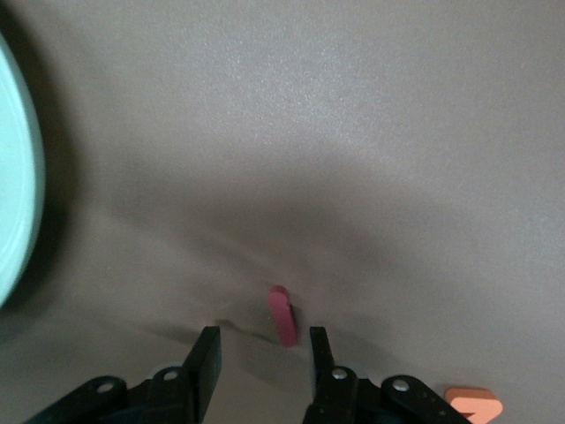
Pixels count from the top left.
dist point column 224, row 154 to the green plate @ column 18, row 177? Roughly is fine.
The distance is about 8 centimeters.
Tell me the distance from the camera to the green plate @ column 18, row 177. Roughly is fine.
Close to 13 centimeters.
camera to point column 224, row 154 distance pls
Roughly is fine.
Roughly 15 centimeters.
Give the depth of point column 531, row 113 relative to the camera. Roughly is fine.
Its depth is about 14 centimeters.
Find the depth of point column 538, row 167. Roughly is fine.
The camera is 15 centimeters from point column 538, row 167.
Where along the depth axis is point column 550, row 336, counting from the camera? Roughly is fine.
16 centimeters.
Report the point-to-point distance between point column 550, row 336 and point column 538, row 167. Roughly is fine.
Around 8 centimeters, point to point.
